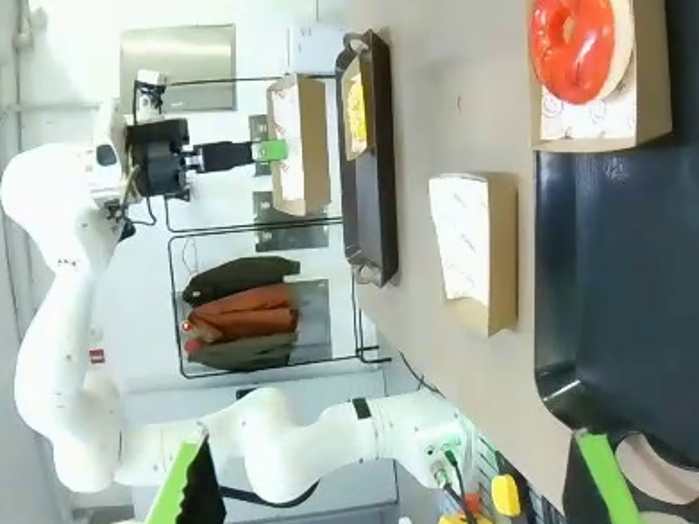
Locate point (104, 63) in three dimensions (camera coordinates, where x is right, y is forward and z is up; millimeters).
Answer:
(-1735, 4228, 1399)

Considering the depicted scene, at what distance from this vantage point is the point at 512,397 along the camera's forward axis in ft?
1.961

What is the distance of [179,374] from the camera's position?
443.2 centimetres

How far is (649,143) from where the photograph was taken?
1.173 feet

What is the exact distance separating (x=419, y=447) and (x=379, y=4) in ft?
2.423

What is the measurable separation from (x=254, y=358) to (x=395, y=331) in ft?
11.050

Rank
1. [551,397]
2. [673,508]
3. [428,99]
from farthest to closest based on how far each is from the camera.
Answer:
1. [428,99]
2. [551,397]
3. [673,508]

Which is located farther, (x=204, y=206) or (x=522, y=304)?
(x=204, y=206)

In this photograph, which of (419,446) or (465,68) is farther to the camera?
(419,446)

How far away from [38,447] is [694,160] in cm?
458.7

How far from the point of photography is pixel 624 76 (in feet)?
1.113

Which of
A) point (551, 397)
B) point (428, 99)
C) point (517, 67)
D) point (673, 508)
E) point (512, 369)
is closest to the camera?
point (673, 508)

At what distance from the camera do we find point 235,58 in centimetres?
436.7

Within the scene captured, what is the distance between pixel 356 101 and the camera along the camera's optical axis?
3.184ft

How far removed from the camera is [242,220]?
14.609ft

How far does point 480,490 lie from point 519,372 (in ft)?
1.757

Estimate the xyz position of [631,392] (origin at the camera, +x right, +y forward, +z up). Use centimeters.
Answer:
(18.6, 39.5, -8.6)

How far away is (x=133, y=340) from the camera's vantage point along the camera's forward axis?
4381 millimetres

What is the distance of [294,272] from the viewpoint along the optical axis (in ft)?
14.438

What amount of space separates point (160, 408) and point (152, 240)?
1195mm

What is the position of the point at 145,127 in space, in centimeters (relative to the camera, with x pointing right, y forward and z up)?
(-22.7, 68.9, 14.9)

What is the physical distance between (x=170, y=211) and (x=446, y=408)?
357.9cm

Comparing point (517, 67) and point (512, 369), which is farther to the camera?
point (512, 369)
